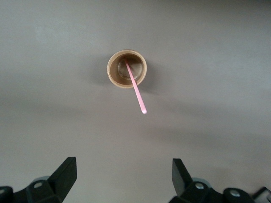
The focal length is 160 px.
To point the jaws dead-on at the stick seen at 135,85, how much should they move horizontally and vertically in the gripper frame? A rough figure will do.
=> right 0.01 m / up 0.07 m
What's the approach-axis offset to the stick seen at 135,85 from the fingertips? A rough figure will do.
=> about 0.18 m
